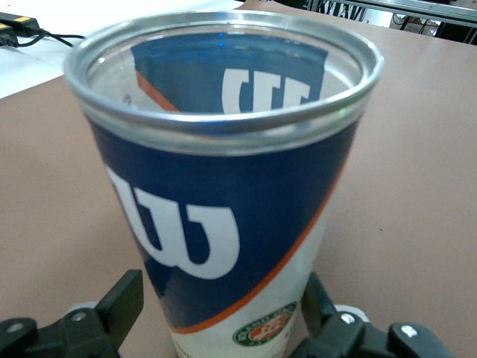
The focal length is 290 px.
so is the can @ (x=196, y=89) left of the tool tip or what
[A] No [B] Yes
[B]
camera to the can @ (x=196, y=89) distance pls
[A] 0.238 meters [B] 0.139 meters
[B]
